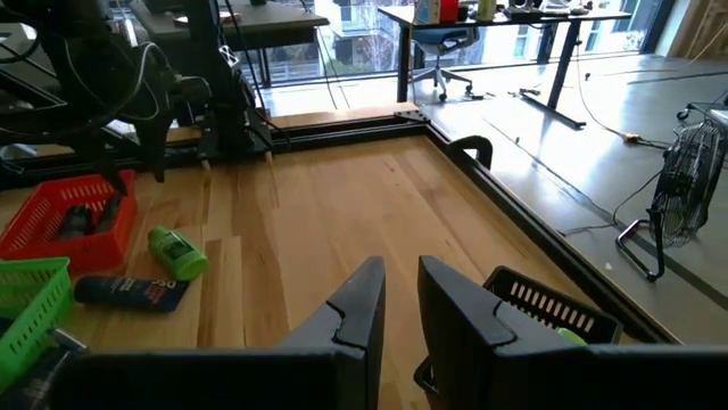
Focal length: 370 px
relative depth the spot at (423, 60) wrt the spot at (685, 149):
2.10 m
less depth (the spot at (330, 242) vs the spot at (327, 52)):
the spot at (330, 242)
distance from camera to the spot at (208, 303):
0.39 m
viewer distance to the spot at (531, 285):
0.35 m
